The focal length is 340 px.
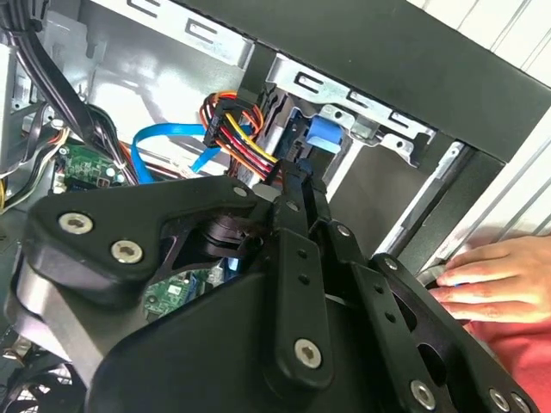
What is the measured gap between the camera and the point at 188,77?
0.299 meters

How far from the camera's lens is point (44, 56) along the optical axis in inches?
6.67

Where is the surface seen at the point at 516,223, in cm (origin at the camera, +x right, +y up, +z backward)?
(29.3, -2.2, -40.8)

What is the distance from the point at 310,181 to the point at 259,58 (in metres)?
0.056

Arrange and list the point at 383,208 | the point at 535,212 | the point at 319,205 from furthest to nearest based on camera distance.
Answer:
the point at 535,212
the point at 383,208
the point at 319,205

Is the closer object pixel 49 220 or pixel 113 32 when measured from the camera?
pixel 49 220

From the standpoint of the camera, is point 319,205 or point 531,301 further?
point 531,301

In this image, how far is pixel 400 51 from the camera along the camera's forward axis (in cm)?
13.7

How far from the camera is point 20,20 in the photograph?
0.154m

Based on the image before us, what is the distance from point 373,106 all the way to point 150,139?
0.237 meters

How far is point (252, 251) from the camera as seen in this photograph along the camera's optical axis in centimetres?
11.6

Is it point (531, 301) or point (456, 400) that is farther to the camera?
point (531, 301)

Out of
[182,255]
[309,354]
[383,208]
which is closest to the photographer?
[309,354]

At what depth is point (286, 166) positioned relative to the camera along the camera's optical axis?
0.498ft

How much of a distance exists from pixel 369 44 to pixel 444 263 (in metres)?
0.370

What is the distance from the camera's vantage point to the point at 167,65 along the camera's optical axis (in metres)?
0.293

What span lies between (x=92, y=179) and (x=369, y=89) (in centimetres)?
27.8

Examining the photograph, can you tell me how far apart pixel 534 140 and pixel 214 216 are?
39.1 centimetres

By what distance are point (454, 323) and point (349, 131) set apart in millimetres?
101

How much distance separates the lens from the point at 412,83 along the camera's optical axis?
14.4cm

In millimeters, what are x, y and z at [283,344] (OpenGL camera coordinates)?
(2, -26, -62)

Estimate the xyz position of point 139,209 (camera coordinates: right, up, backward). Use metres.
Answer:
(-0.032, -0.001, -0.081)

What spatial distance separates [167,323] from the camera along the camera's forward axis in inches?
2.54
